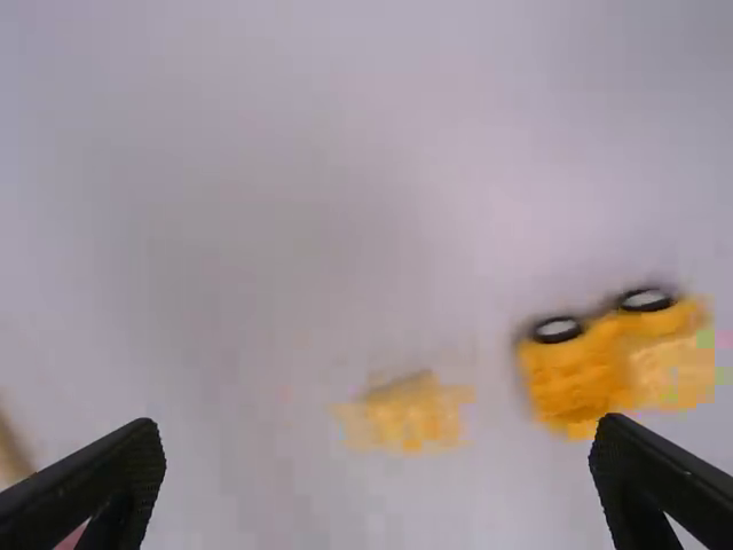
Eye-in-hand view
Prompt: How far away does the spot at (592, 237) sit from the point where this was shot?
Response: Approx. 241 mm

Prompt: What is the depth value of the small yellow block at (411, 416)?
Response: Approx. 238 mm

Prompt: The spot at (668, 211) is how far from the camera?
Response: Approx. 238 mm

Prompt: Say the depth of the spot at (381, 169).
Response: Approx. 232 mm

